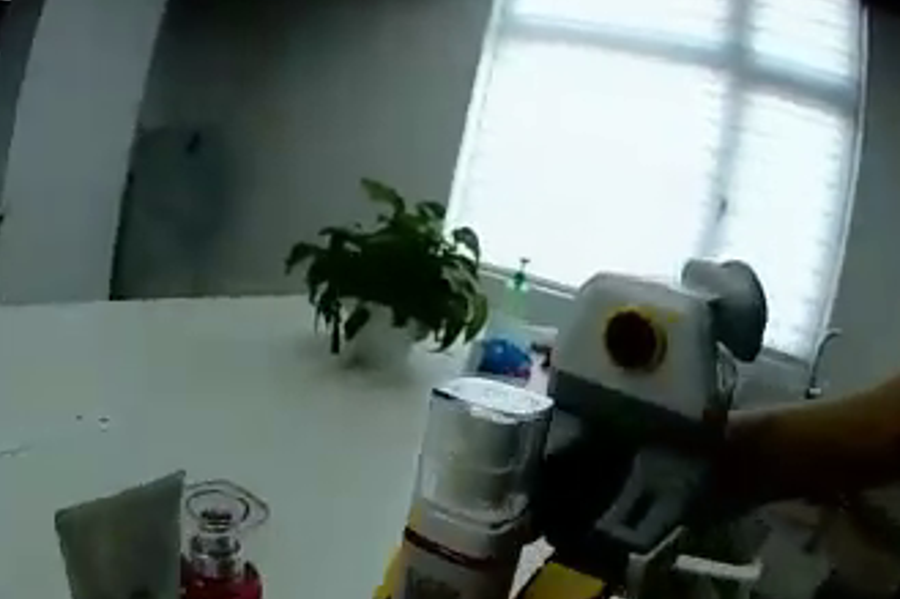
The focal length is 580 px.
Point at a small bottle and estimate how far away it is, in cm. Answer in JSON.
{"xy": [488, 428], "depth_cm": 14.1}
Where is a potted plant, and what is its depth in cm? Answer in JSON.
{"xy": [395, 283], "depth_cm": 106.1}
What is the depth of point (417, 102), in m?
2.644
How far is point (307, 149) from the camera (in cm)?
292.3
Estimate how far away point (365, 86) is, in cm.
274.9
